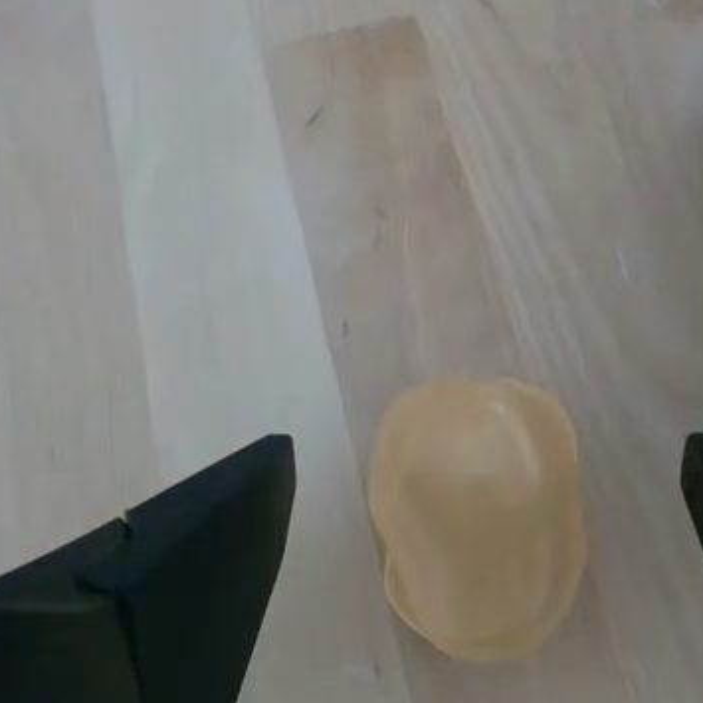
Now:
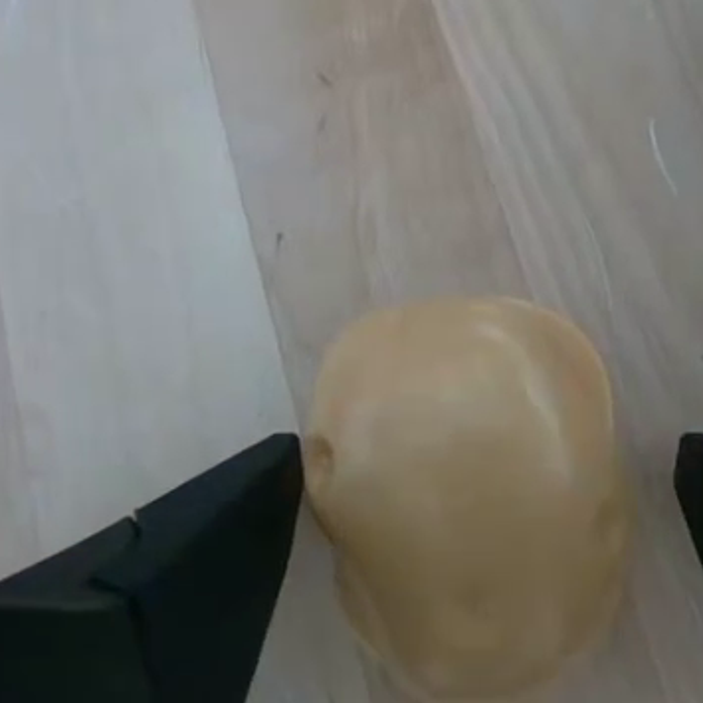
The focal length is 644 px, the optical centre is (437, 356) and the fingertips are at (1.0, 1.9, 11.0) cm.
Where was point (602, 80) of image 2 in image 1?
[584, 213]
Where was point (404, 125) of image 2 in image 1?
[437, 244]
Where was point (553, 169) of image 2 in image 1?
[545, 279]
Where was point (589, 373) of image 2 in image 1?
[561, 436]
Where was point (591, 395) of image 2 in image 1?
[562, 447]
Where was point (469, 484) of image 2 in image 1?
[478, 506]
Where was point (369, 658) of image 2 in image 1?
[401, 621]
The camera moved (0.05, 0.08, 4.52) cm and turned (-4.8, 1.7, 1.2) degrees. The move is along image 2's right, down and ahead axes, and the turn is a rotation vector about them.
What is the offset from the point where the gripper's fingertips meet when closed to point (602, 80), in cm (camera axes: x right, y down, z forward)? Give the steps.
In image 1: (584, 213)
Lens distortion: small
Without the rotation = (584, 213) rotated by (4.8, -1.7, -1.2) degrees = (563, 153)
Shift in y = 153 - 80 = 73 px
Pixels from centre = 153 - 356 = -203 px
Depth = (focal length * move down - pixels from centre * move ahead) / shift = (644 * 0.08 - (-203) * 4.52) / 73 = (51.52 - (-917.56)) / 73 = 969.08 / 73 = 13.3 cm
Right of the camera = (x - centre x) * depth / focal length = (602 - 437) * 13.3 / 644 = 3.4 cm
Down from the camera = (y - centre y) * depth / focal length = (80 - 356) * 13.3 / 644 = -5.7 cm
From the fingertips = (right, down, depth) - fingertips = (3.4, -5.7, 13.3) - (1.0, 1.9, 11.0) = (2.4, -7.6, 2.3) cm
Between the fingers? no
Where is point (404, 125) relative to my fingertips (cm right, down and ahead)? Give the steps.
In image 1: (437, 244)
Lens distortion: small
Without the rotation = (437, 244) rotated by (4.8, -1.7, -1.2) degrees = (415, 188)
Shift in y = 188 - 125 = 63 px
Pixels from centre = 188 - 356 = -168 px
Depth = (focal length * move down - pixels from centre * move ahead) / shift = (644 * 0.08 - (-168) * 4.52) / 63 = (51.52 - (-759.36)) / 63 = 810.88 / 63 = 12.9 cm
Right of the camera = (x - centre x) * depth / focal length = (404 - 437) * 12.9 / 644 = -0.7 cm
Down from the camera = (y - centre y) * depth / focal length = (125 - 356) * 12.9 / 644 = -4.6 cm
From the fingertips = (right, down, depth) - fingertips = (-0.7, -4.6, 12.9) - (1.0, 1.9, 11.0) = (-1.7, -6.5, 1.9) cm
Between the fingers? no
